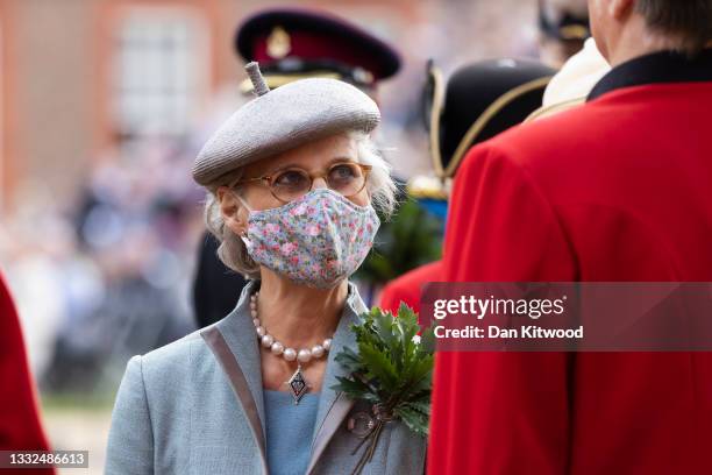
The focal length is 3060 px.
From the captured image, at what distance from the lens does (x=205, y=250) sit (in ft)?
36.1

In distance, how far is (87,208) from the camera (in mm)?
34500

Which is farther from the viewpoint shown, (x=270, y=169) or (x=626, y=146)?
(x=270, y=169)

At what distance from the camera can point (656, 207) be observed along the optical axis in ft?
15.0

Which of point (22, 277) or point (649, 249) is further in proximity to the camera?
point (22, 277)

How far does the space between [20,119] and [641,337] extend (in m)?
44.0

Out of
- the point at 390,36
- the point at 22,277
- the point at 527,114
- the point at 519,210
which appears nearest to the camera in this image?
the point at 519,210

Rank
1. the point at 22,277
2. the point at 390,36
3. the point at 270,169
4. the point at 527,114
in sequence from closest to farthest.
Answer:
the point at 270,169, the point at 527,114, the point at 22,277, the point at 390,36

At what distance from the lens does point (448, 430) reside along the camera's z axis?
4559 mm

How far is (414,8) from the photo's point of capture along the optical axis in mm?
45844

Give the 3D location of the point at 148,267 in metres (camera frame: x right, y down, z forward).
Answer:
(-2.16, 0.31, 31.94)

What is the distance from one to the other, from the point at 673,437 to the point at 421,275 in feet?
15.0

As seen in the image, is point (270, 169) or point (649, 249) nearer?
point (649, 249)

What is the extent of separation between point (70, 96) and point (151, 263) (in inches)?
656

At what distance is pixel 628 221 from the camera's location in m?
4.52

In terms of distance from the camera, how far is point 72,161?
47.5m

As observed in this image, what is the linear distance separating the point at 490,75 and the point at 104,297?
73.4 ft

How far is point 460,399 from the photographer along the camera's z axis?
4484 millimetres

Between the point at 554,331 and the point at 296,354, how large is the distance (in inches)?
71.3

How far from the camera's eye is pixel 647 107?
4.69m

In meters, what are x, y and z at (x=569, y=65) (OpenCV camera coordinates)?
(0.50, -0.40, 7.14)

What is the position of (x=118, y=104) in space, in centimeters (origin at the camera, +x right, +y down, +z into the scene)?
(-371, -208, 4781)

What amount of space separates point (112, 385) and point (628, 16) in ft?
87.3
